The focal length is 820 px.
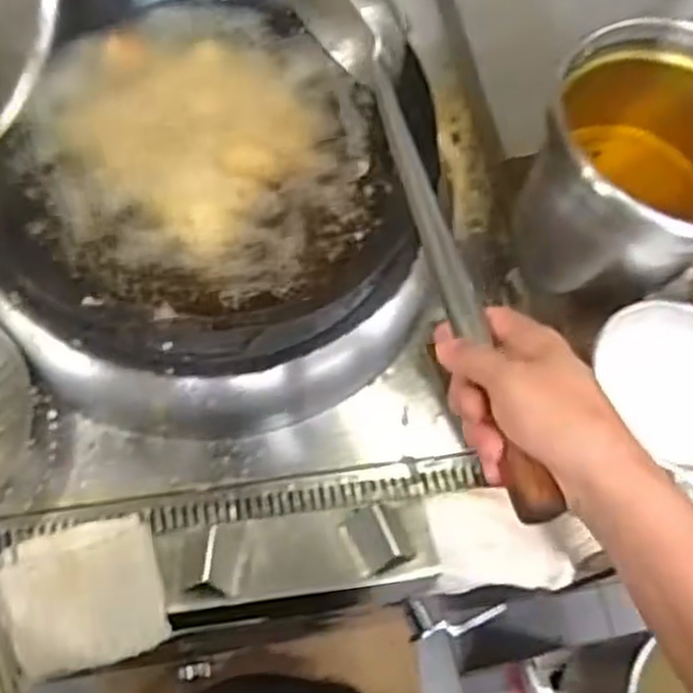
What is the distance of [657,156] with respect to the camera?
0.838 meters

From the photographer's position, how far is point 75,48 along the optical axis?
79.0 centimetres

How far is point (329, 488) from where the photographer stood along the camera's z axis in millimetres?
826

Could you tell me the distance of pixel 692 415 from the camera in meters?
0.784

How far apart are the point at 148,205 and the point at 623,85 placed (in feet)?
1.539

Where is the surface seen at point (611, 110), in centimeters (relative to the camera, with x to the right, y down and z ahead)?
(25.8, -23.1, 83.4)

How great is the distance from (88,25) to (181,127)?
151 millimetres

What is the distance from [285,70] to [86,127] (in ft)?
0.663

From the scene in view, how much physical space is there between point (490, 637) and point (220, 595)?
0.835 metres

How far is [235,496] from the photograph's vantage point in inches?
31.93

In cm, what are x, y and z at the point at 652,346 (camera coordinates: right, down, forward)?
(28.4, 0.1, 79.0)

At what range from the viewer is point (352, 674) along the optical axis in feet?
4.513

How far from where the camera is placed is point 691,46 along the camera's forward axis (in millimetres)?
760

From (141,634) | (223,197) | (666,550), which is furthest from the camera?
(223,197)

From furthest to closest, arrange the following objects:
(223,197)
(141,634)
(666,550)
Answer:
1. (223,197)
2. (141,634)
3. (666,550)

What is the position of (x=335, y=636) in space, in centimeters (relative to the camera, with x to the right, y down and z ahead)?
(-2.0, 49.6, 138.7)

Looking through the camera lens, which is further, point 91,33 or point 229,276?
point 91,33

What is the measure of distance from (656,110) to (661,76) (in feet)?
0.107

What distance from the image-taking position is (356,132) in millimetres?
793

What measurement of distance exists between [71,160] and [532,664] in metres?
0.890

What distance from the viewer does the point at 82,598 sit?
26.38 inches

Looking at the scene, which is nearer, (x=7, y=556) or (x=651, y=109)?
(x=7, y=556)
